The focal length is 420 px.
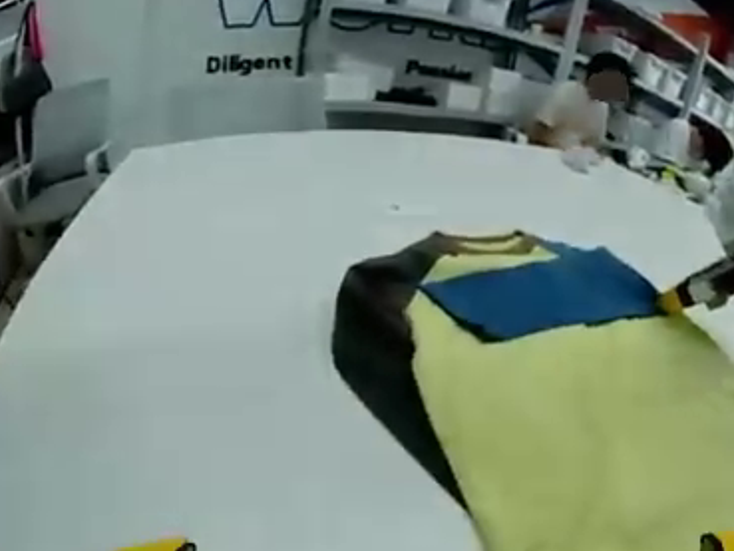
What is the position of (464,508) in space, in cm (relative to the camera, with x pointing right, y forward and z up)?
(5.0, 20.0, -12.6)

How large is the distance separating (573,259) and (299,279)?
32.9cm

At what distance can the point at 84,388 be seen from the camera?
10.29 inches

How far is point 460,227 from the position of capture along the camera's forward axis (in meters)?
0.545

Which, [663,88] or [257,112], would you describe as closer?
[257,112]

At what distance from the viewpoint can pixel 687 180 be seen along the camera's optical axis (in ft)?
3.929

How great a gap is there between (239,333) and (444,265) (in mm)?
213

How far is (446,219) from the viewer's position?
56.5cm

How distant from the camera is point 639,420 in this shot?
0.833 ft

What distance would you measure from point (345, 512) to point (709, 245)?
0.920 metres

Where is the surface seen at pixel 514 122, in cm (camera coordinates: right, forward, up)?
(86.2, 240.5, 98.8)

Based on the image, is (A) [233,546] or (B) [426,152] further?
(B) [426,152]

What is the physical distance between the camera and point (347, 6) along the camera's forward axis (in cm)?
180.3

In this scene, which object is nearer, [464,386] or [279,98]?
[464,386]

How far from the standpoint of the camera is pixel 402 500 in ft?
0.672

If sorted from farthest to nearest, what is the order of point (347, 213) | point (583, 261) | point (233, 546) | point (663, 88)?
1. point (663, 88)
2. point (347, 213)
3. point (583, 261)
4. point (233, 546)

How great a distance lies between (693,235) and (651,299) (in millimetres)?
511

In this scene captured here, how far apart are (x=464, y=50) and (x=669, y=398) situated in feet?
9.924

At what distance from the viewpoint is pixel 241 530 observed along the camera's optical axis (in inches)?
7.24

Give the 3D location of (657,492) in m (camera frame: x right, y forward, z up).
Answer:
(0.185, 0.197, -0.135)

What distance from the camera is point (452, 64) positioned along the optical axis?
2.732 metres

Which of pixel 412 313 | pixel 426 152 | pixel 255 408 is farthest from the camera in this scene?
pixel 426 152

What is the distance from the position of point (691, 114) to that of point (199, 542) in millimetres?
4302
